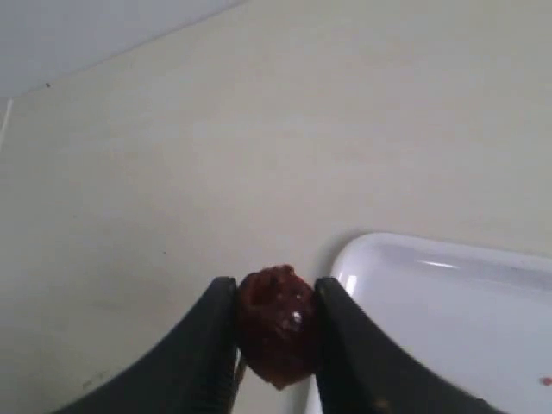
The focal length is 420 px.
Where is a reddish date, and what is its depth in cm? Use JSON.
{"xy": [279, 329], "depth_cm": 10.0}
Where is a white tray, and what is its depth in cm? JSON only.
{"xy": [467, 310], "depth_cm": 21.9}
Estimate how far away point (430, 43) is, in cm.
26.8
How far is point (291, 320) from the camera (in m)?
0.101
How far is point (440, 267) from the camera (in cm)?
23.0
